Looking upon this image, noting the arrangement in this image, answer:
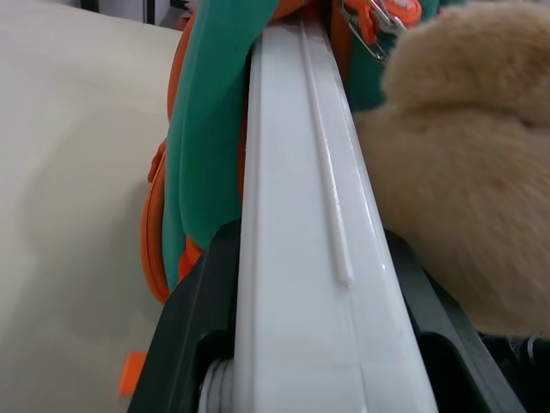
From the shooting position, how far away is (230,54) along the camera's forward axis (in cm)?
9.6

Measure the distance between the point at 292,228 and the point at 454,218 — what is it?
1.47 inches

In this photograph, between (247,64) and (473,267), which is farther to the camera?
(247,64)

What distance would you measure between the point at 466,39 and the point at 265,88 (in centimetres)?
4.9

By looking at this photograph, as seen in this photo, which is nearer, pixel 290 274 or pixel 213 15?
pixel 290 274

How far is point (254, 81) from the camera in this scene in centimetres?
9.6

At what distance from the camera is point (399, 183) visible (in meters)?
0.085

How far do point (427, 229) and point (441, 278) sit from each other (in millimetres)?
11

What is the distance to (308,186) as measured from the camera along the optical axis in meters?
0.073

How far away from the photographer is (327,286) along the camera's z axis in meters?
0.060

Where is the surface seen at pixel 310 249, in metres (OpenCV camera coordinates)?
(0.007, 0.008, 0.064)

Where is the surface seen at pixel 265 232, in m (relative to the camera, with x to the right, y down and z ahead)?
(-0.002, 0.005, 0.065)

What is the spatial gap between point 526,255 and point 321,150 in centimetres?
4.7

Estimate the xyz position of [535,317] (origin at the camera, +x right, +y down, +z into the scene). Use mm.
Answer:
(54, 23, 70)

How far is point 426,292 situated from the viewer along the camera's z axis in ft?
0.215

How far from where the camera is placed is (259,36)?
109mm

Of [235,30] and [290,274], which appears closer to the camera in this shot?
[290,274]

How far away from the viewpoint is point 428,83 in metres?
0.081

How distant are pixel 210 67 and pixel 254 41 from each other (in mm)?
22

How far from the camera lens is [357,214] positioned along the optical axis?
0.070 meters

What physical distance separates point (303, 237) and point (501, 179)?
44mm
